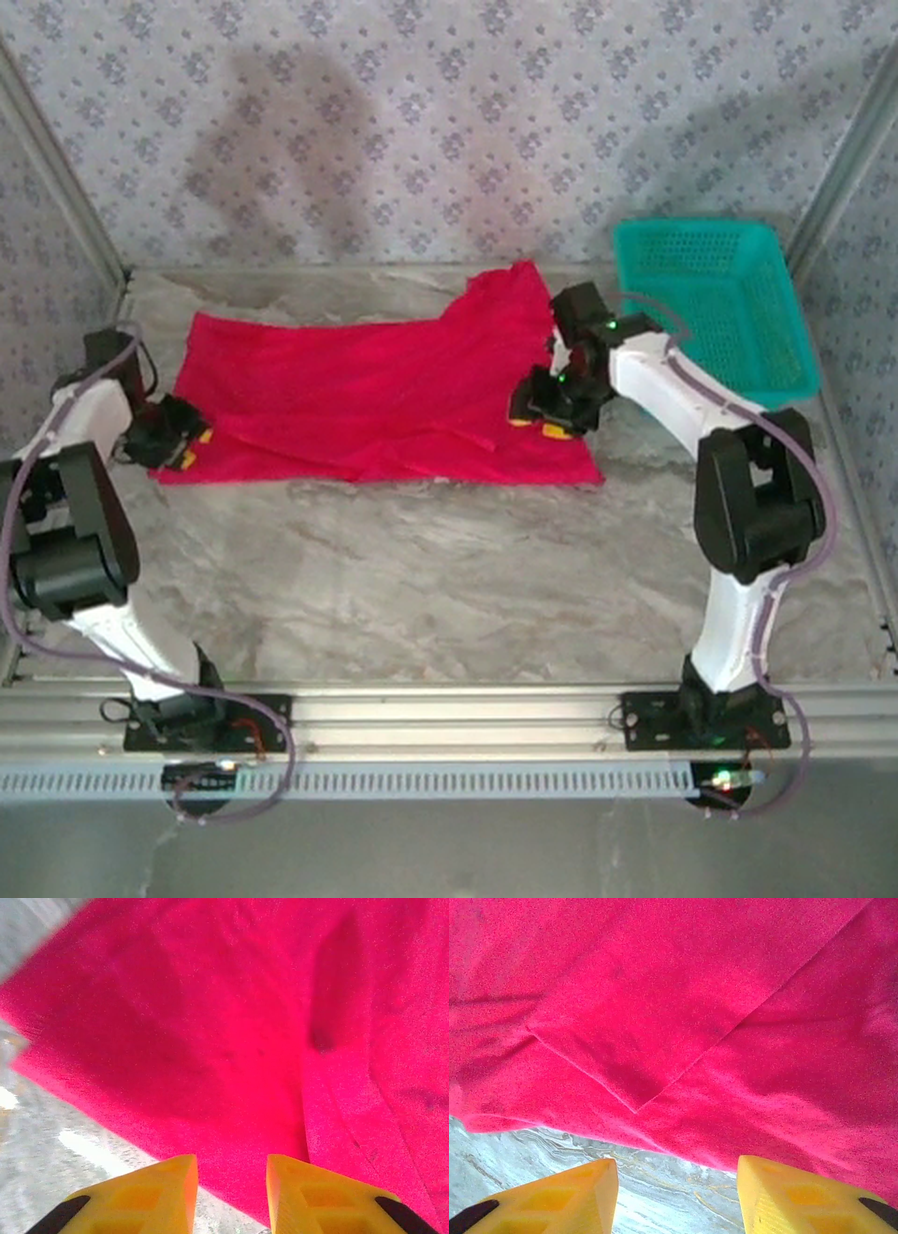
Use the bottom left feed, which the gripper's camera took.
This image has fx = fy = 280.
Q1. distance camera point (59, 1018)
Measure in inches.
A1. About 4 in.

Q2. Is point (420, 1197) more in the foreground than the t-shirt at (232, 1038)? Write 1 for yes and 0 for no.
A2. 0

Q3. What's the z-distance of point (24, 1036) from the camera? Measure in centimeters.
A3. About 10 cm.

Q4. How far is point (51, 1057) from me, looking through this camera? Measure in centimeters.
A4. About 11 cm.

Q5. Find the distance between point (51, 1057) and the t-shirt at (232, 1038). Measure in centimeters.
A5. About 8 cm.

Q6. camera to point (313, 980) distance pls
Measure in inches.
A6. About 5 in.

